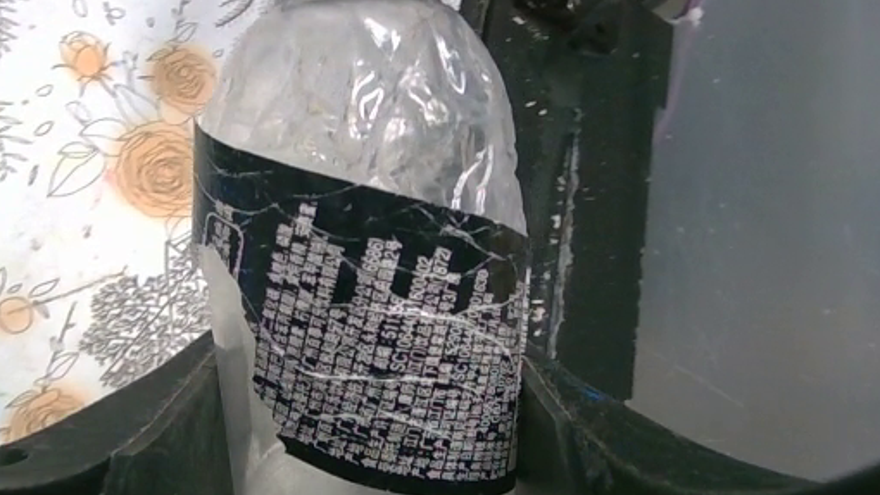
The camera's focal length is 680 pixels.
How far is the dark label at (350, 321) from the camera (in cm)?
9.4
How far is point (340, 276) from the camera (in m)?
0.089
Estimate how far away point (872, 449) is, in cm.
42.3
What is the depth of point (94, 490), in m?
0.067
